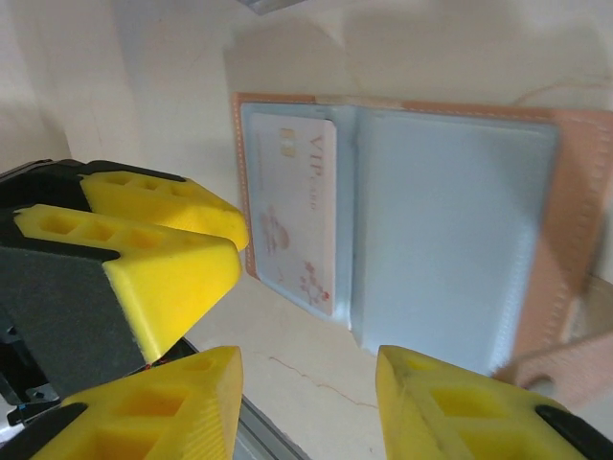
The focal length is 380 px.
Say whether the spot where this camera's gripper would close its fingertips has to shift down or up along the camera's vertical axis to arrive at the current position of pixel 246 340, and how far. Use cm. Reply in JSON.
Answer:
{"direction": "down", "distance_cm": 4.7}

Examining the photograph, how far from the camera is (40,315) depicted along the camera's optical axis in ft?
0.33

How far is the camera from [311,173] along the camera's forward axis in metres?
0.15

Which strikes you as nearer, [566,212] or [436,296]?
[566,212]

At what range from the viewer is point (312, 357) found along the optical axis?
211 millimetres

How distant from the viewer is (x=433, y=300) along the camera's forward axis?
4.87 inches

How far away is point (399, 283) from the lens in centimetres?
13.2

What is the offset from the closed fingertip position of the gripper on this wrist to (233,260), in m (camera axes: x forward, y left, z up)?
(0.027, 0.024, 0.024)

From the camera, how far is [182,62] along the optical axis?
231 millimetres

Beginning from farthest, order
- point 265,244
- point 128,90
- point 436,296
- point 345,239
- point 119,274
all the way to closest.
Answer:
point 128,90, point 265,244, point 345,239, point 436,296, point 119,274

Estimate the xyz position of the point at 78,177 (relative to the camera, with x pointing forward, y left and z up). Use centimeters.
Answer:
(13.9, 8.5, 2.0)

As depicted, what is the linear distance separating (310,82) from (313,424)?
0.20 meters

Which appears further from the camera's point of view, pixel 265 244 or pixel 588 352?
pixel 265 244

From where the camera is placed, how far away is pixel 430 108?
0.12 meters

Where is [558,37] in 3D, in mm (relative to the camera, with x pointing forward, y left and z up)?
(88, -60, 45)

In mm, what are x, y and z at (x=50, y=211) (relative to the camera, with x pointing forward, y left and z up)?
(112, 76, 6)

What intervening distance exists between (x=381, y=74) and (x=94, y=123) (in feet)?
1.36

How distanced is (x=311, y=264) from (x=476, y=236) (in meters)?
0.08

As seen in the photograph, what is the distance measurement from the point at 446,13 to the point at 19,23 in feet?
2.21

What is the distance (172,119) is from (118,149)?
0.16 metres

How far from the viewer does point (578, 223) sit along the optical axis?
0.09 metres

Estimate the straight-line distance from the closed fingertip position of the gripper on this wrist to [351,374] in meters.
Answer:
0.10

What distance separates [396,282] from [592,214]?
0.202 feet

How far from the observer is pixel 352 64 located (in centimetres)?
13.5

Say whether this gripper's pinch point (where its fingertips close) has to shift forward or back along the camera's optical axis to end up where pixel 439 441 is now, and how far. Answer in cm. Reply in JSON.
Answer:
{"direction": "back", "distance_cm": 4.0}

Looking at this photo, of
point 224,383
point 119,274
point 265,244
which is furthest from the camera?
point 265,244
